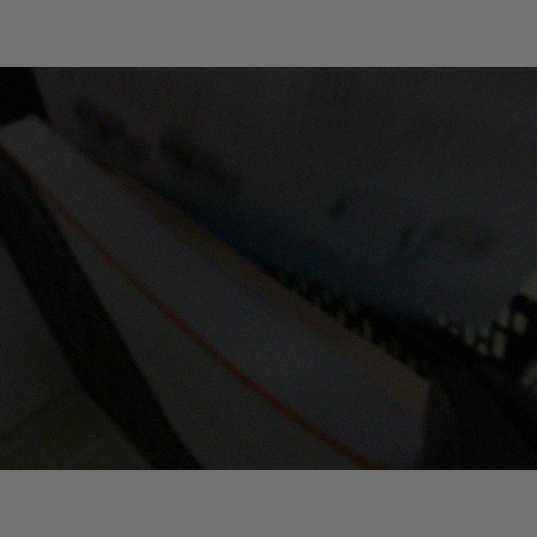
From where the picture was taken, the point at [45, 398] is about 44.4 cm away.
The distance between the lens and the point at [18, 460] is 41.8 cm.
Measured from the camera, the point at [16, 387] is 41.2 cm away.
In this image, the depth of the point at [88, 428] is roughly 43.8 cm.
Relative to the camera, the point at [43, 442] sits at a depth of 42.8 cm.
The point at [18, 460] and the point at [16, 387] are 6.1 cm apart.
